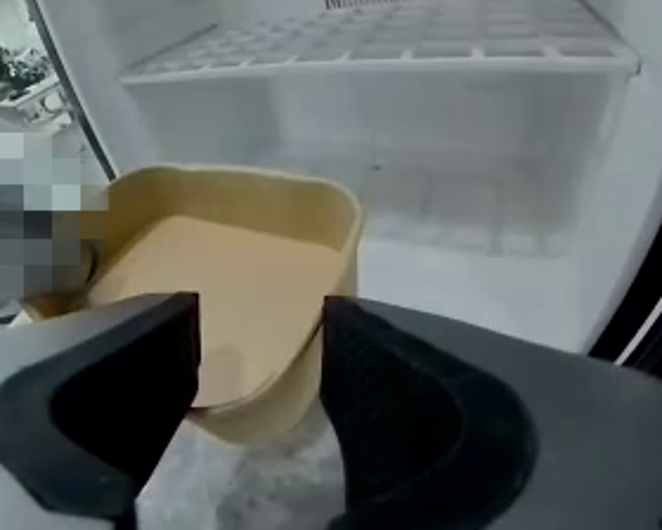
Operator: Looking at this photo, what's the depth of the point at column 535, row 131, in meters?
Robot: 0.31 m
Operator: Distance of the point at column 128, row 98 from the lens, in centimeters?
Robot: 26 cm
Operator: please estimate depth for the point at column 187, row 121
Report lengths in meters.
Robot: 0.33 m
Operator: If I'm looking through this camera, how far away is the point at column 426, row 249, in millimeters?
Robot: 297 mm
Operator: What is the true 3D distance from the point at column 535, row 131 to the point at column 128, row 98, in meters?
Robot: 0.38 m
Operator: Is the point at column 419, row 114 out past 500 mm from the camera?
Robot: no
